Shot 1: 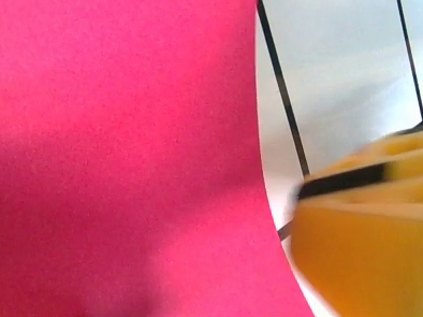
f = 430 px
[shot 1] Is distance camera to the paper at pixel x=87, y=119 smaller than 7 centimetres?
no
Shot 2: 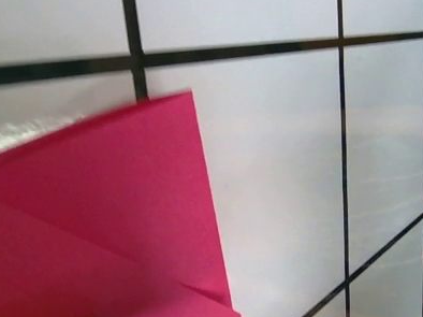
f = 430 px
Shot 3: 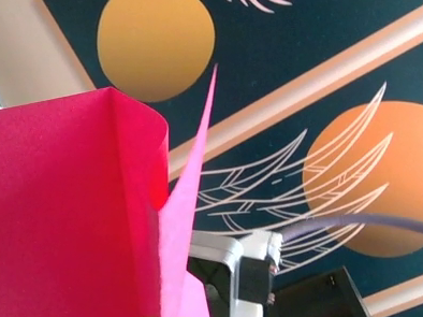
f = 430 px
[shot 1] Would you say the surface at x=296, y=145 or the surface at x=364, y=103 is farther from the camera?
the surface at x=364, y=103
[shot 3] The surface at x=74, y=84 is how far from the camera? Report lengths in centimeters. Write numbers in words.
sixty-six centimetres
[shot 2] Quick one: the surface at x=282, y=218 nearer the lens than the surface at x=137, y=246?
no
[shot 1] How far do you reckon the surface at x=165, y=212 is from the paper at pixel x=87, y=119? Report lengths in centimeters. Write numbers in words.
three centimetres
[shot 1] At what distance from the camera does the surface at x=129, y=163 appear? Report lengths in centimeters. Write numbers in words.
ten centimetres
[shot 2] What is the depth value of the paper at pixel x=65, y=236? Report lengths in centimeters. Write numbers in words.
eight centimetres
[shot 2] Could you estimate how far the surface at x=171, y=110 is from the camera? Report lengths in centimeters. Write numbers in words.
ten centimetres
